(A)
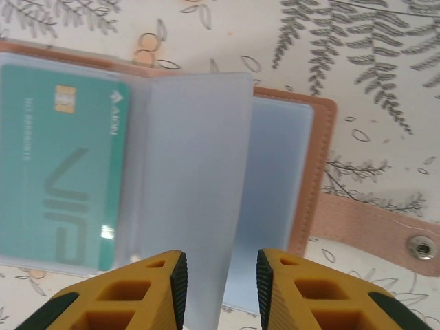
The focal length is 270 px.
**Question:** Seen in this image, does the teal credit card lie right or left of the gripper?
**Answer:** left

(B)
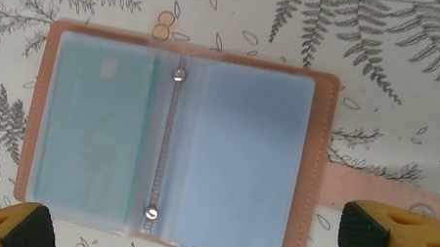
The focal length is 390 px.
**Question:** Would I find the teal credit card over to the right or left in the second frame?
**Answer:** left

